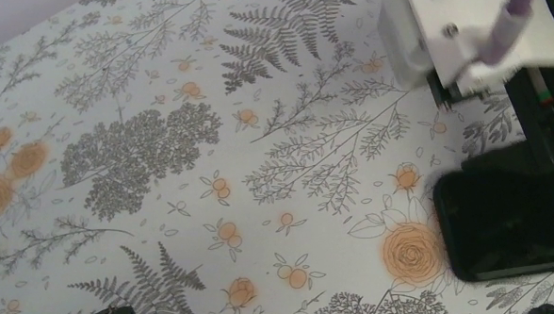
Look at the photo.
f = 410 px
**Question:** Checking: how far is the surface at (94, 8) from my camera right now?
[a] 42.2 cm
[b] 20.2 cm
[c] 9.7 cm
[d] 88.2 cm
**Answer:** a

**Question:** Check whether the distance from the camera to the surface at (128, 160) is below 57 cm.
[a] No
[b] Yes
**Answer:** b

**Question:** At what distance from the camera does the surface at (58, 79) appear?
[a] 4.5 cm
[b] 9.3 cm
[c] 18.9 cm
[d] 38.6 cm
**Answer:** d

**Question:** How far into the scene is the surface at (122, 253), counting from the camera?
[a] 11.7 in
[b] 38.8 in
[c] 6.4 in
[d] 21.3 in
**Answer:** a

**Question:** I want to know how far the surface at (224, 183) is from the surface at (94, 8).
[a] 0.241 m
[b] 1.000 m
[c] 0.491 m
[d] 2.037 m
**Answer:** a

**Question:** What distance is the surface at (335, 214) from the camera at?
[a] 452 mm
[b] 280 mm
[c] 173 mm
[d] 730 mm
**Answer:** b

